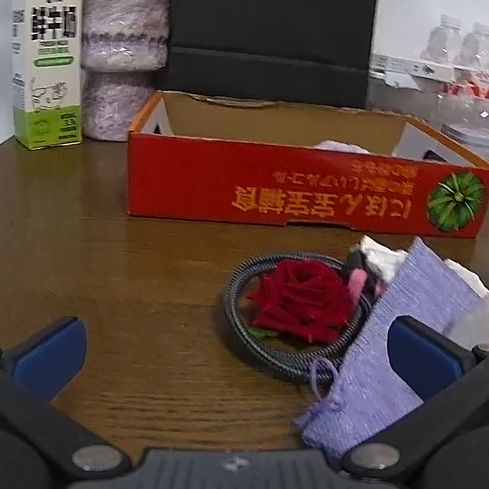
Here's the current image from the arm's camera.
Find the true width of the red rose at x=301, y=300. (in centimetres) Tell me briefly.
Probably around 5.2 centimetres.
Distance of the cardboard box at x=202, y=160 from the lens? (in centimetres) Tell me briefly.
It's about 36.9 centimetres away.
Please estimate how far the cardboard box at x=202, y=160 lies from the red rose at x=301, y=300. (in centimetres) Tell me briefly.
Somewhere around 16.2 centimetres.
